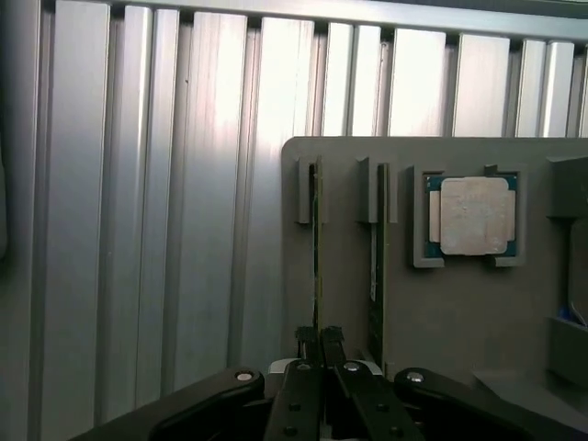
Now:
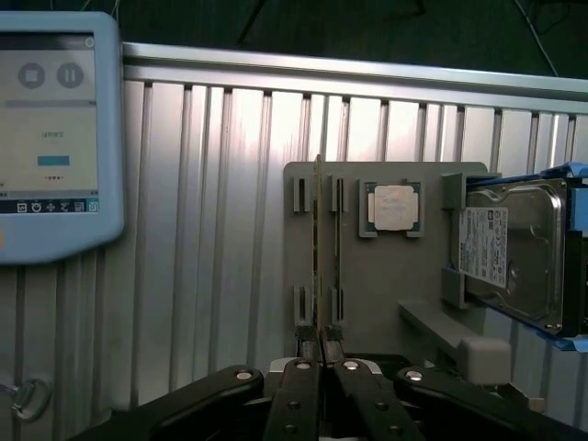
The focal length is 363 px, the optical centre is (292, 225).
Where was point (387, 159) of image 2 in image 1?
[456, 132]
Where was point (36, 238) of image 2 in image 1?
out of view
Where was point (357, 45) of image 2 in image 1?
hidden
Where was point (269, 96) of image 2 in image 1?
[257, 25]
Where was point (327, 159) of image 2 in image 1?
[355, 133]
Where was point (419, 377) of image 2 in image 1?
on the gripper
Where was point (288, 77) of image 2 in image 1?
out of view
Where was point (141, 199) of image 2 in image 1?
[39, 200]
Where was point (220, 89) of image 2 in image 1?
[174, 13]
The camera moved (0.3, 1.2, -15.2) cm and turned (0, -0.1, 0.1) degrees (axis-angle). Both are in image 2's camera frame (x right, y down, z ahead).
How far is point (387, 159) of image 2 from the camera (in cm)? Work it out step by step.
Match in image 1: (456, 132)
Lens distortion: small
Corrected for the turn = (456, 132) rotated by (0, 0.1, -0.1) degrees = (457, 132)
Disparity in x = 457 - 387 = 70 px
Pixels from centre = 457 - 292 = 165 px
Depth = (focal length × move right - pixels from centre × move ahead) / disparity = (363 × 0.3 - 165 × (-15.2)) / 70 = (108.9 - (-2508)) / 70 = 2616.9 / 70 = 37.4 cm
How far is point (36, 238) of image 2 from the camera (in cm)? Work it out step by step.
Match in image 1: out of view, so can't triangulate
Depth by eye ≈ 32.4 cm
